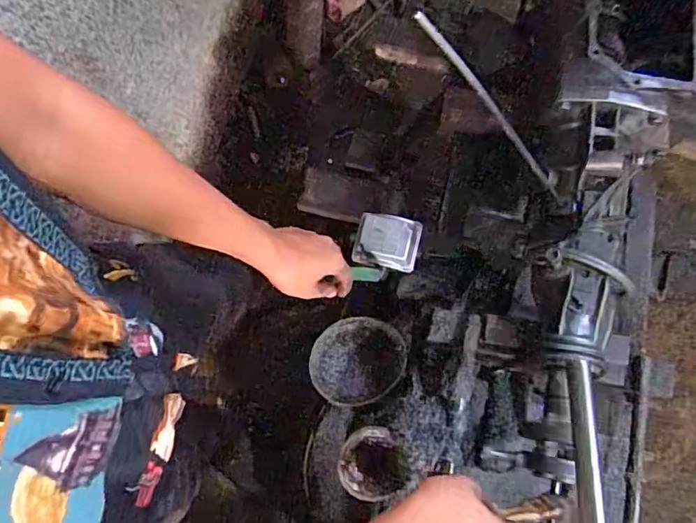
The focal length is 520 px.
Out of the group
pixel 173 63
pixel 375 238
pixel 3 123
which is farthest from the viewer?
pixel 173 63

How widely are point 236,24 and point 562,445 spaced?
4.334ft

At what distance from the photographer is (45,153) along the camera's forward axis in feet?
1.149

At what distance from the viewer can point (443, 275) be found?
0.709 metres

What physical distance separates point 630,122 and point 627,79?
52mm

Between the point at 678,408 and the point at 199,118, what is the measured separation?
135.2 centimetres

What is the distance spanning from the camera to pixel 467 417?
59.6 centimetres

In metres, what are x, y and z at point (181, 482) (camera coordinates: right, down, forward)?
(-0.187, 0.248, 0.589)

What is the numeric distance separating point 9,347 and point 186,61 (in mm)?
1044

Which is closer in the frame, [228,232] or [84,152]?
[84,152]

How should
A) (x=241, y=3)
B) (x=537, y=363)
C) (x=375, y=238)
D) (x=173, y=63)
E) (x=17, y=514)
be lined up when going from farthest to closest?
(x=241, y=3) > (x=173, y=63) > (x=375, y=238) > (x=537, y=363) > (x=17, y=514)

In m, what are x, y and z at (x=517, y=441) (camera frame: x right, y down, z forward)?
(0.180, 0.191, 0.557)

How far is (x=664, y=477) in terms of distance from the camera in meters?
1.231

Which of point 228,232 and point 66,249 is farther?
point 228,232

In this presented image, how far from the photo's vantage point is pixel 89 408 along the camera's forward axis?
343 millimetres

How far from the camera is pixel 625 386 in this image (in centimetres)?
63.4

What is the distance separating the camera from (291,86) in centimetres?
148.0

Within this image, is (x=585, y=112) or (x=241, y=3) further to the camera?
(x=241, y=3)

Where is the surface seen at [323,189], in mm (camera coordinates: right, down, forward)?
(-59, -177, 1283)

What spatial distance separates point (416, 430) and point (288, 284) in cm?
22.9

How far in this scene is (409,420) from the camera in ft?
2.037

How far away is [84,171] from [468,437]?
1.527ft

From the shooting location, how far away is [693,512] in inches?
48.25
